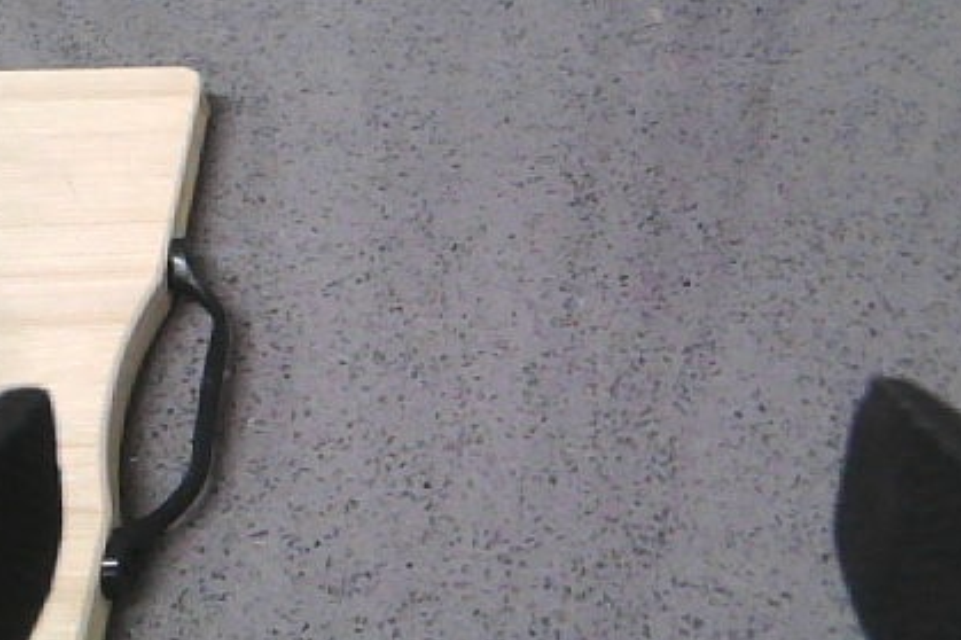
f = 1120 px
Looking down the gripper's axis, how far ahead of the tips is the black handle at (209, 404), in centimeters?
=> Approx. 17.5 cm.
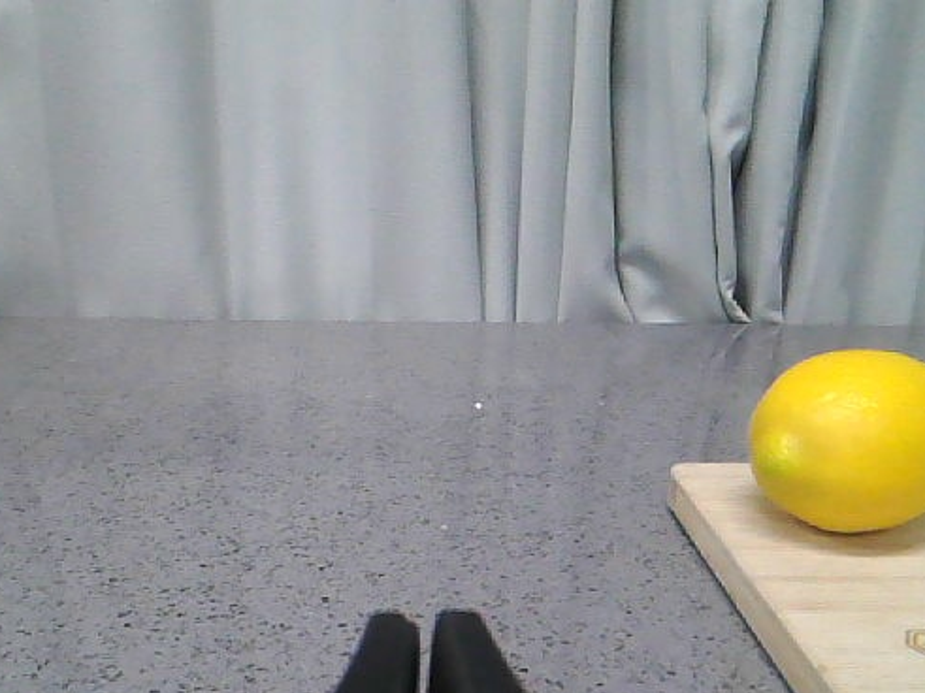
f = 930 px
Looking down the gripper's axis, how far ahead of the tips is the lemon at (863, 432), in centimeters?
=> Approx. 18.5 cm.
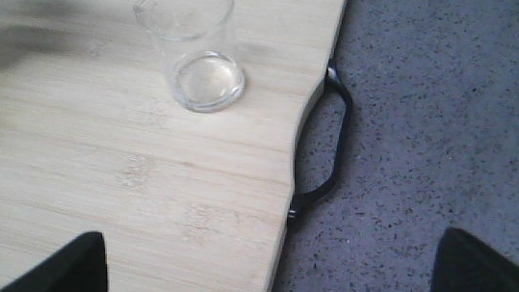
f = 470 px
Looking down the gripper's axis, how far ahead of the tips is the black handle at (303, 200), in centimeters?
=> Approx. 11.3 cm.
